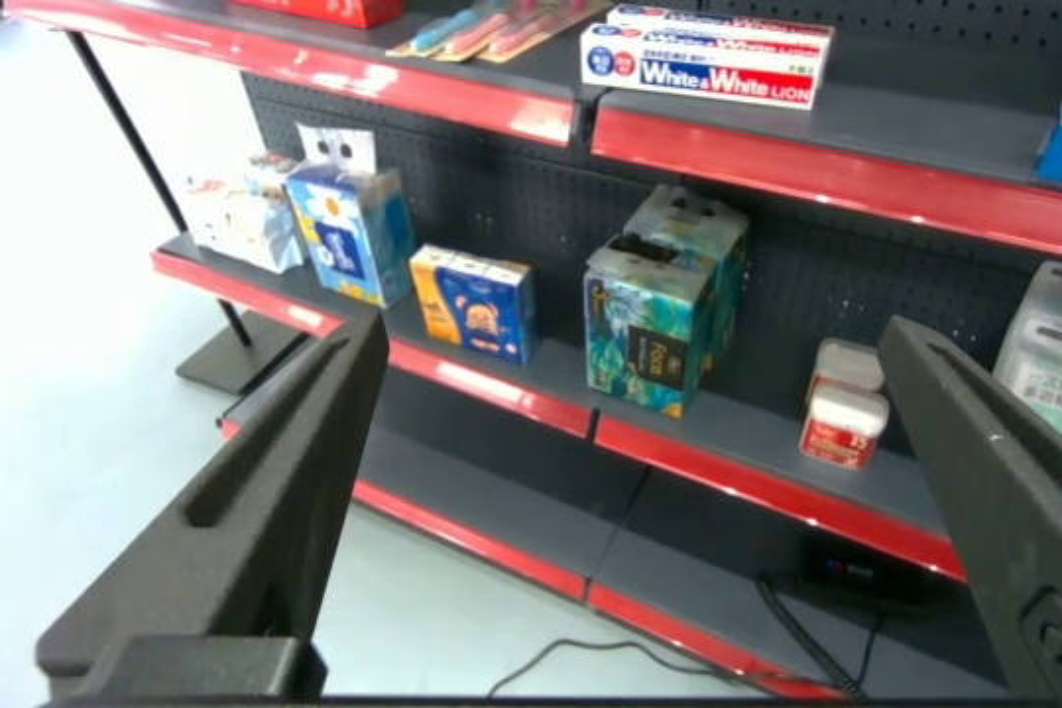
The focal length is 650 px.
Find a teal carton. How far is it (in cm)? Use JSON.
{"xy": [649, 297], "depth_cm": 68.9}
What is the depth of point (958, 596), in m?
0.983
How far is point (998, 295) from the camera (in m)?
0.758
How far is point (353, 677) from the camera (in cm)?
101.9
